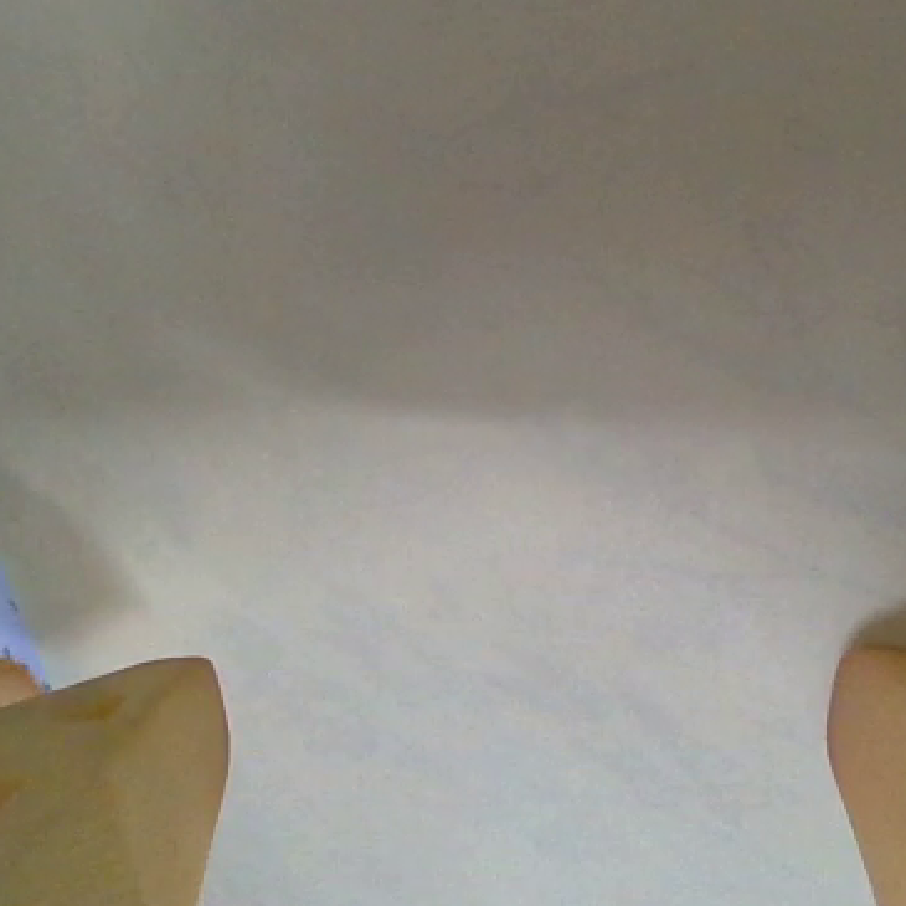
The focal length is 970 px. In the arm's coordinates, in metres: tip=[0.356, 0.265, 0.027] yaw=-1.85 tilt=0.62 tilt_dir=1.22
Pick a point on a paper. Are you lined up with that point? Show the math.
Paper: pixel (475, 286)
Spot straight below the gripper: (620, 614)
Error right in the image ≈ -0.017 m
Error up in the image ≈ 0.035 m
Image right, in the arm's axes = (cos(yaw), sin(yaw)) = (cos(-1.85), sin(-1.85)) = (-0.276, -0.961)
Image up, in the arm's axes = (-sin(yaw), cos(yaw)) = (0.961, -0.276)
Move = error right × image right + error up × image up = -0.017 × (-0.276, -0.961) + 0.035 × (0.961, -0.276) = (0.038, 0.007) m
Goal = tip + move = (0.356, 0.265) + (0.038, 0.007) = (0.394, 0.272) m
Distance to move = √(0.038² + 0.007²) = 0.039 m
Lined up (within 0.02 m)? 0.039 ≥ 0.02, so no
